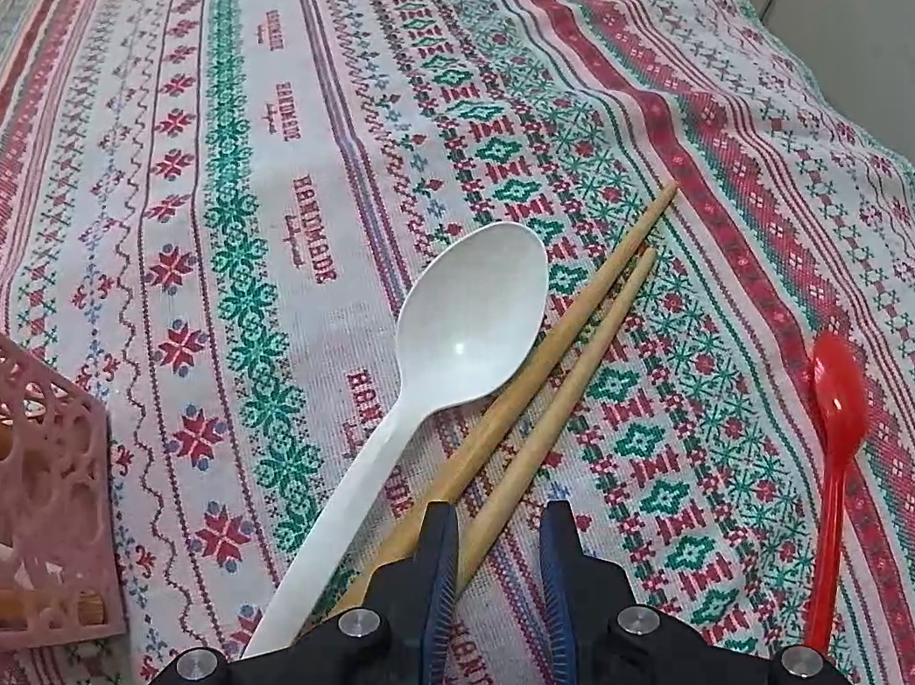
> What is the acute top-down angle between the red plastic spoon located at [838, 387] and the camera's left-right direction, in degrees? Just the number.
78
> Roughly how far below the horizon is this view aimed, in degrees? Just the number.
67
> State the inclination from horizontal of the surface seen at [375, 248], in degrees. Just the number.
0
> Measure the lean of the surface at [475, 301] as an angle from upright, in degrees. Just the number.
76
